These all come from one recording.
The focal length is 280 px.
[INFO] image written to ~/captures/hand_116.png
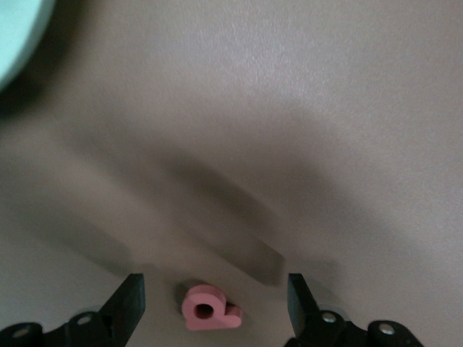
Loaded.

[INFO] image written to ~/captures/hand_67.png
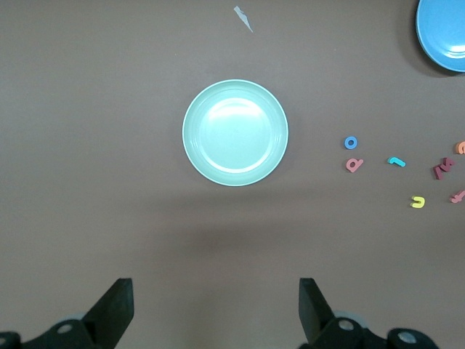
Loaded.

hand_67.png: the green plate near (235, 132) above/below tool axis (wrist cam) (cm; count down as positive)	-12
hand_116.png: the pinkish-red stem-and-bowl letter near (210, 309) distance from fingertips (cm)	2
